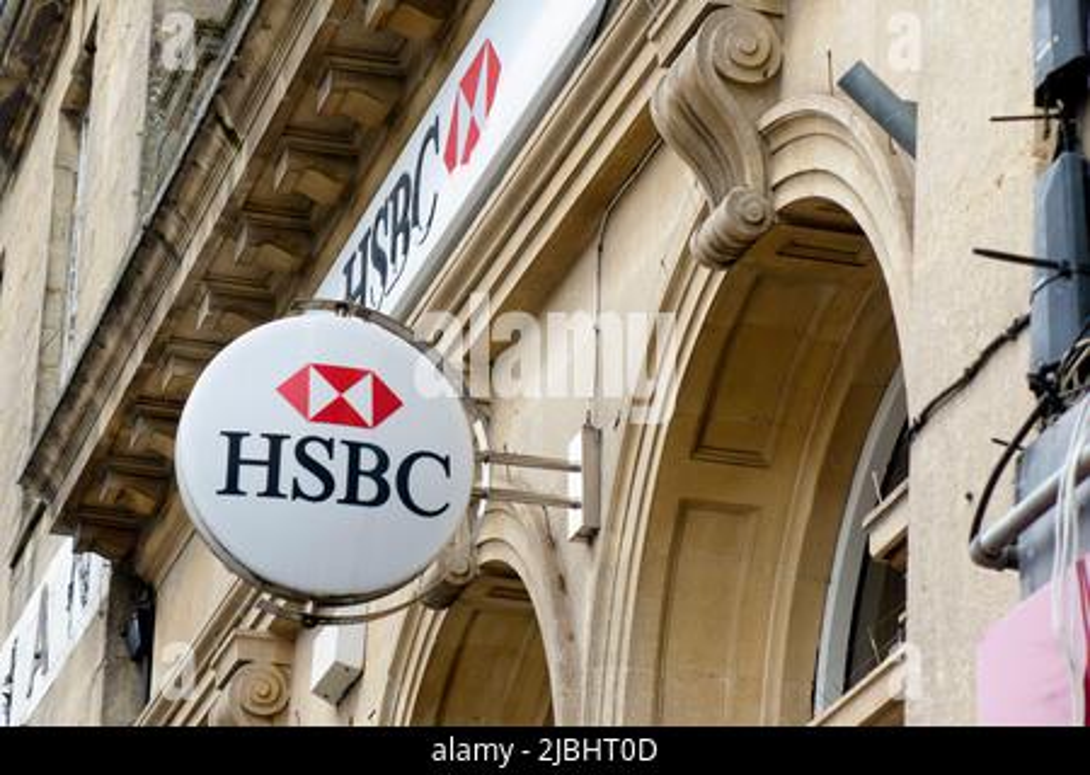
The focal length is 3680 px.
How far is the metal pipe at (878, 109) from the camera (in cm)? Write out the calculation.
Edges: (838, 78), (916, 154)
Actual size ≈ 33.7 cm
Size in the image = √((916 − 838)² + (154 − 78)²) = 109 px
Distance from the camera = focal length × actual size / size in the image = 3680 × 33.7 / 109 = 1137.8 cm
